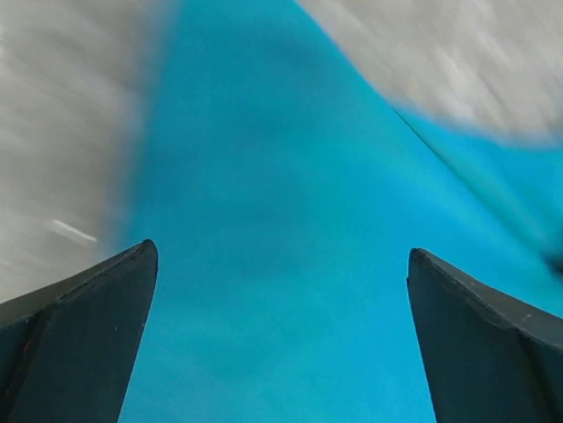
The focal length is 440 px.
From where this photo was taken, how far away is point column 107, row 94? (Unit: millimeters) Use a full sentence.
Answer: The estimated depth of point column 107, row 94 from the camera is 196 mm.
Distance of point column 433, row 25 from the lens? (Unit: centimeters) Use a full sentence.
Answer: Measured from the camera, point column 433, row 25 is 26.5 cm away.
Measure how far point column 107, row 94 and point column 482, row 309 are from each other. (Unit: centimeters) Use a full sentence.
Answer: Taking depth into account, point column 107, row 94 and point column 482, row 309 are 17.5 cm apart.
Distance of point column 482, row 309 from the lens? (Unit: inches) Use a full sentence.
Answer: Point column 482, row 309 sits 3.6 in from the camera.
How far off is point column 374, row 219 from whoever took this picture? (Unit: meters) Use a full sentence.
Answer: In camera coordinates, point column 374, row 219 has a depth of 0.292 m.
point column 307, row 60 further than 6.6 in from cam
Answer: yes
